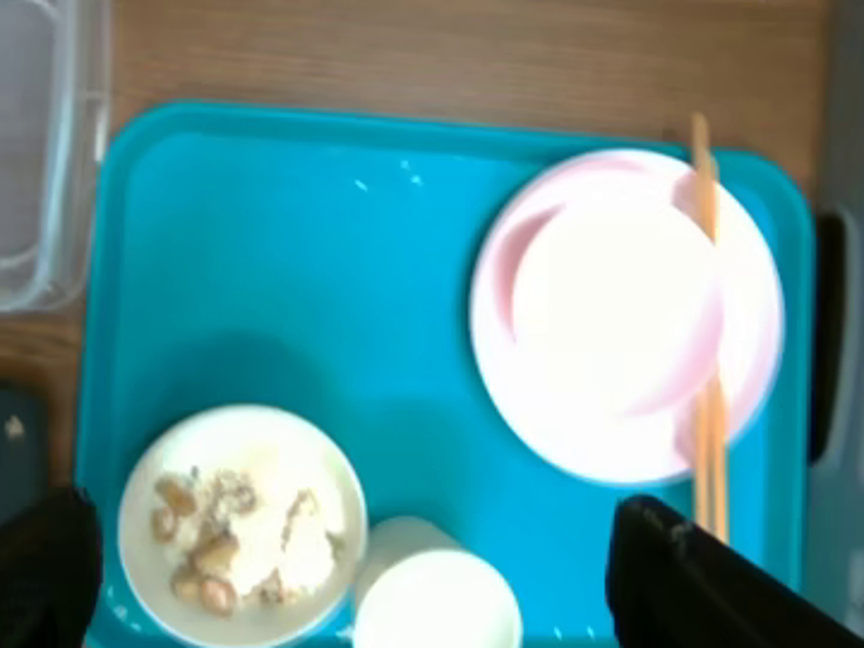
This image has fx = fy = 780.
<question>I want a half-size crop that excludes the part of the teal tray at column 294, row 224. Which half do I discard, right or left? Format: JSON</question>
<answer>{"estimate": "left"}</answer>
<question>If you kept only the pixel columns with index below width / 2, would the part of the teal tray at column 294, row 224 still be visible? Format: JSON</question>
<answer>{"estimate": "yes"}</answer>
